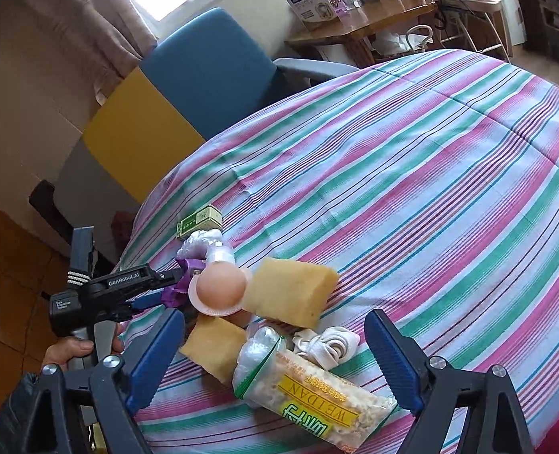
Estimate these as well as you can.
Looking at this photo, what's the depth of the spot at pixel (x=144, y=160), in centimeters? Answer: roughly 80.9 cm
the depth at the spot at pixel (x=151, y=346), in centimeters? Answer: roughly 7.7 cm
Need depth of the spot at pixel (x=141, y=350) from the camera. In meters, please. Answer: roughly 0.074 m
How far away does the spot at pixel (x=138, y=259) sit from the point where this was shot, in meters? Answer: roughly 0.440 m
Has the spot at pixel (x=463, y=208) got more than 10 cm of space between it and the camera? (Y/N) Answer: Y
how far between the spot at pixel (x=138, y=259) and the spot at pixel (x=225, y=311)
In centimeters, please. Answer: roughly 31.4 cm
